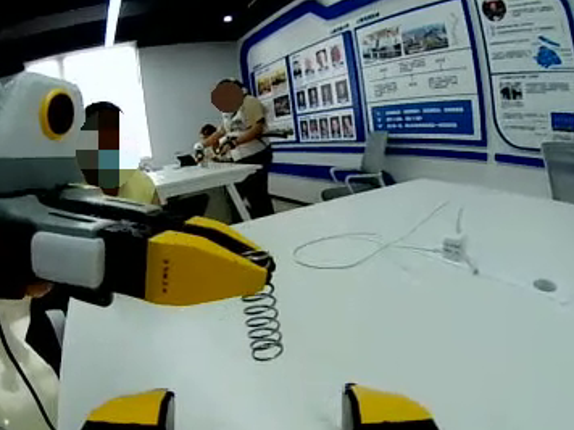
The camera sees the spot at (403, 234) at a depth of 0.66 m.
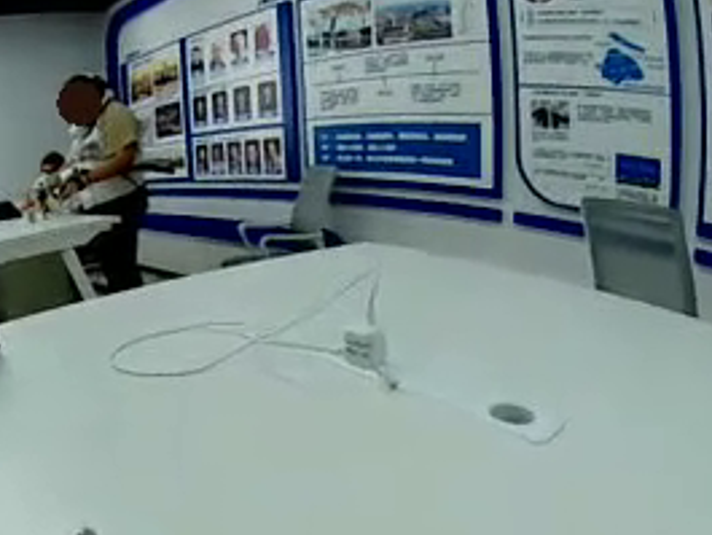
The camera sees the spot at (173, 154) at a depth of 4.06 m.
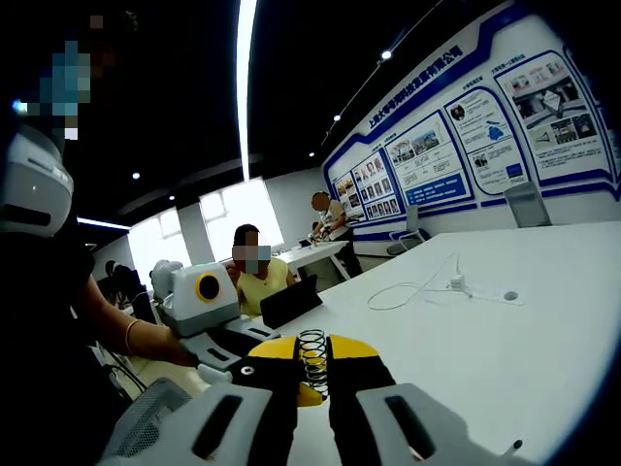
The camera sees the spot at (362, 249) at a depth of 4.63 m.
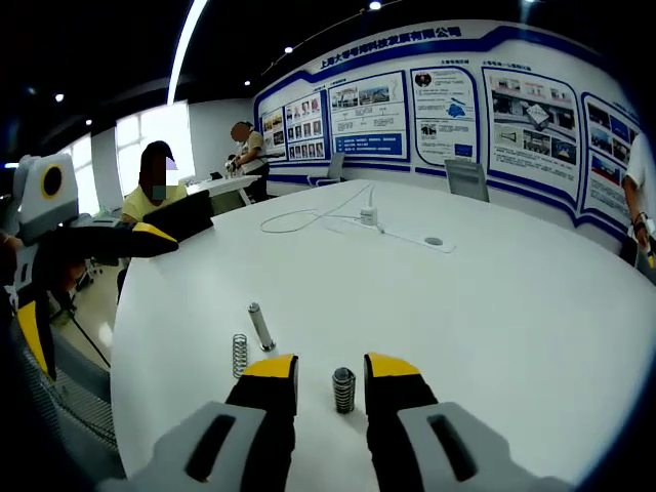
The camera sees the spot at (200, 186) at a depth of 2.32 m.
